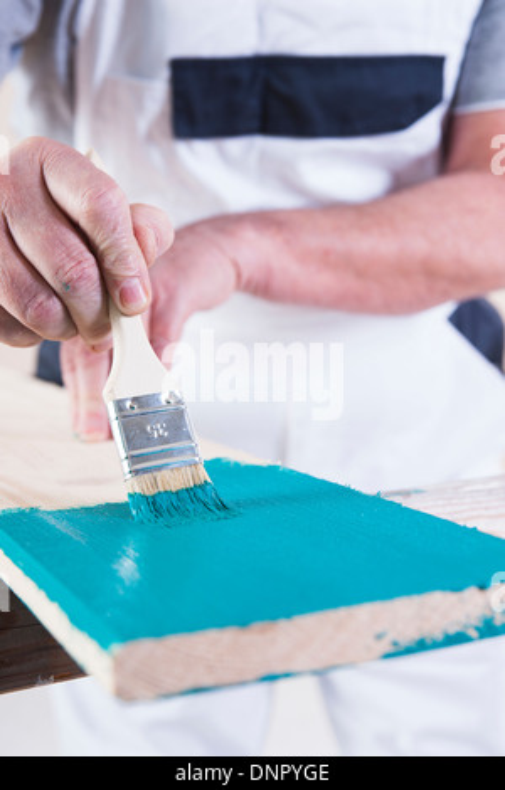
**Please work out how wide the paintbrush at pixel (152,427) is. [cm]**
3.5

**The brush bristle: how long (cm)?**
3.8

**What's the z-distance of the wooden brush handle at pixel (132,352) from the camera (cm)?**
64.8

